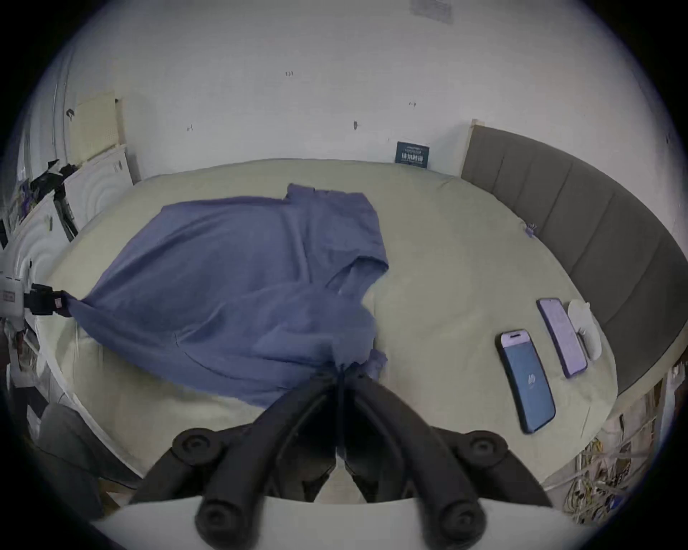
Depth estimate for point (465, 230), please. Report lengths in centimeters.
41.1 cm

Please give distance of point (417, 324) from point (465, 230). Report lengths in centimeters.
30.3 cm

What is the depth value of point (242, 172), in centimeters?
73.5 cm

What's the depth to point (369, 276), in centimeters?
29.7 cm

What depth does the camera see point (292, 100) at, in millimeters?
735 mm

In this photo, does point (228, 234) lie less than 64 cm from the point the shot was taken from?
yes

